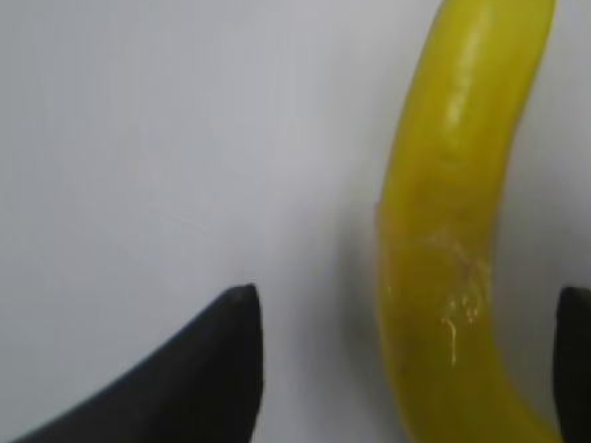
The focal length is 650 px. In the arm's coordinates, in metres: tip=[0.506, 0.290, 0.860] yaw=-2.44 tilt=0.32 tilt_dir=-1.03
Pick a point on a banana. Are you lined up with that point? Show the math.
Banana: pixel (476, 435)
Spot straight below the gripper: (396, 297)
Error right in the image ~ 0.020 m
Error up in the image ~ -0.034 m
Image right, in the arm's axes = (cos(yaw), sin(yaw)) = (cos(-2.44), sin(-2.44)) = (-0.764, -0.645)
Image up, in the arm's axes = (-sin(yaw), cos(yaw)) = (0.645, -0.764)
Move = error right * image right + error up * image up = 0.020 * (-0.764, -0.645) + (-0.034) * (0.645, -0.764) = (-0.037, 0.013) m
New position = tip + move = (0.506, 0.290) + (-0.037, 0.013) = (0.469, 0.303) m
Length of the move = sqrt((-0.037)**2 + 0.013**2) = 0.039 m
Lined up (within 0.02 m)? 0.039 >= 0.02, so no
